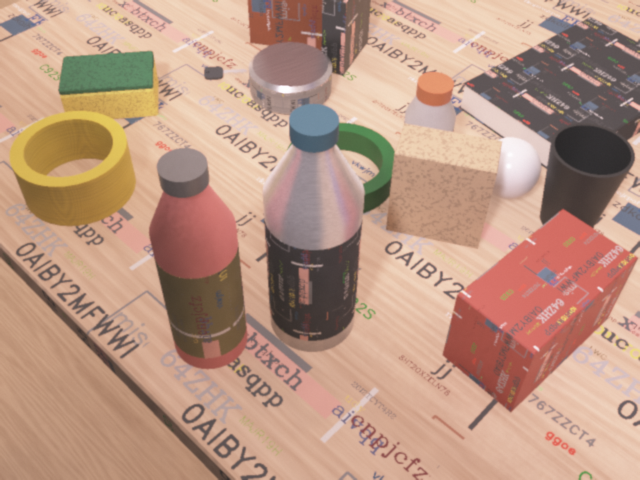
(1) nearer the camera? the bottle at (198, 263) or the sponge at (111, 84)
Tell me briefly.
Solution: The nearer one is the bottle.
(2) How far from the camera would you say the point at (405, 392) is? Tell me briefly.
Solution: I'd say 0.548 m.
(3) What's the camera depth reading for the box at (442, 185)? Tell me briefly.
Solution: I'd estimate 0.599 m.
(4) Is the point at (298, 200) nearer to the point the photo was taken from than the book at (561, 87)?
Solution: yes
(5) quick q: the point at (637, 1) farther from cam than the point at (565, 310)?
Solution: yes
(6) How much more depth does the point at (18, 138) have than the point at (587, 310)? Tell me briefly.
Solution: About 0.140 m.
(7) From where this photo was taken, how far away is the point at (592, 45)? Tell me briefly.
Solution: Maybe 0.795 m.
